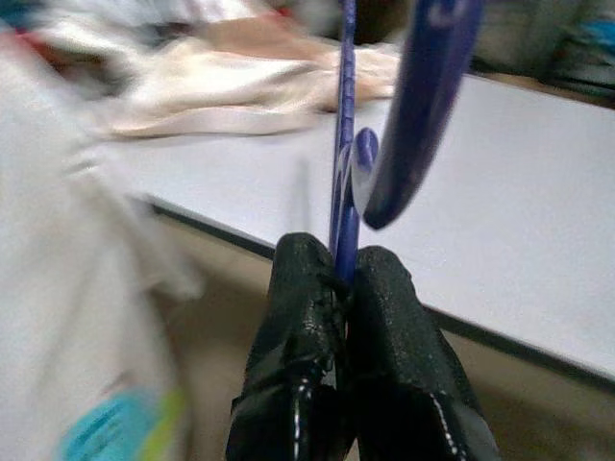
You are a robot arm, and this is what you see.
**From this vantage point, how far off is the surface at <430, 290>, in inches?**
Approx. 10.0 inches.

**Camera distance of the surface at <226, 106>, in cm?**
Approx. 40.0 centimeters.

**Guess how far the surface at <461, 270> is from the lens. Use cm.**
Approx. 27.6 centimeters.

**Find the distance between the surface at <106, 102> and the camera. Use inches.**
Approx. 14.4 inches.

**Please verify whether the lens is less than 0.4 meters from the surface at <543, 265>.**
Yes.

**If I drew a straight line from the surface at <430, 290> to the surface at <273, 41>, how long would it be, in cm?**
Approx. 32.4 centimeters.

